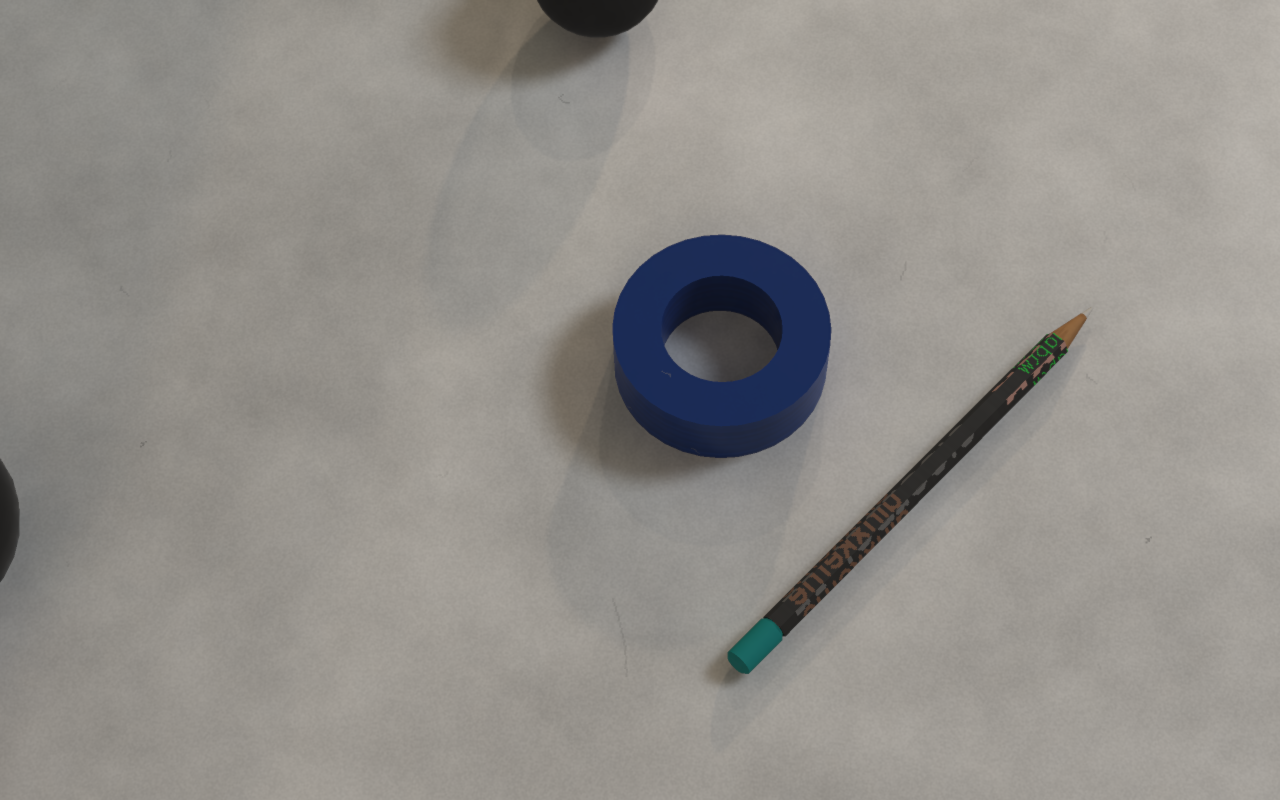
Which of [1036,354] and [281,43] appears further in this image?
[281,43]

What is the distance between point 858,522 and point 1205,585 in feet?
0.295

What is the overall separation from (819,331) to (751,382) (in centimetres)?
2.4

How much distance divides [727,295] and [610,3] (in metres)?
0.092

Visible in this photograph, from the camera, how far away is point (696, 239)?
57.3 cm

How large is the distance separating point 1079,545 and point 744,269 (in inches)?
4.47

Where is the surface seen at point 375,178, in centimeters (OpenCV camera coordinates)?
(-7.5, -6.3, 60.6)

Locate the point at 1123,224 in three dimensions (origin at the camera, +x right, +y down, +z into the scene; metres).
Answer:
(0.135, -0.049, 0.595)

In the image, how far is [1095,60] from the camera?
0.621 meters

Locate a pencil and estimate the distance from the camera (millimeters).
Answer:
(902,497), 550 millimeters

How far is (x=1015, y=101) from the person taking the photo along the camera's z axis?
2.017ft

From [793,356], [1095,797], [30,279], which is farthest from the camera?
[30,279]

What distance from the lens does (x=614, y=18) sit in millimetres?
604

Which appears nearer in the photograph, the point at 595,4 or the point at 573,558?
the point at 573,558

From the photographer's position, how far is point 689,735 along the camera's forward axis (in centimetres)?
53.0

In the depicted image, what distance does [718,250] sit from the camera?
57.1 centimetres

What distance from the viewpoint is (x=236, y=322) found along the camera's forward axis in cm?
58.5

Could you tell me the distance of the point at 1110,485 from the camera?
559 millimetres
